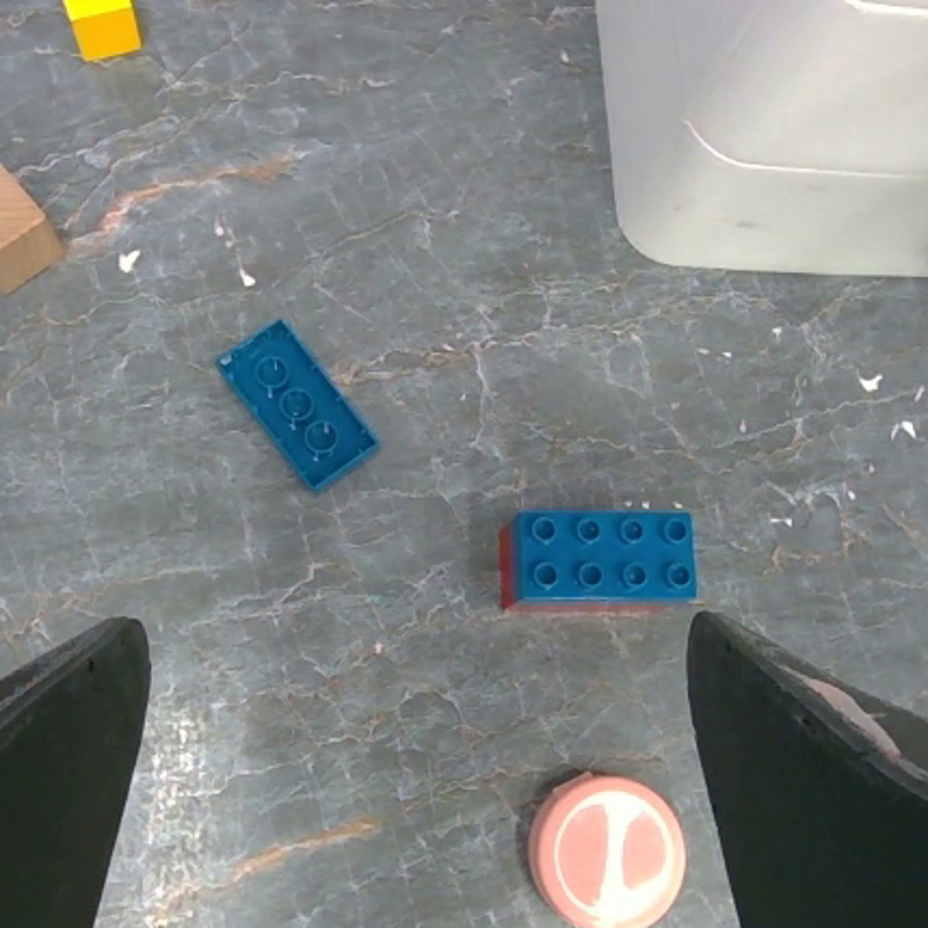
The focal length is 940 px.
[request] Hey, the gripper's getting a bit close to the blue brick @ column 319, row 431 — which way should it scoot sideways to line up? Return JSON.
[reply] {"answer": "left"}
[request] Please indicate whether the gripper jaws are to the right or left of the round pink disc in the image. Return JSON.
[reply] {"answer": "left"}
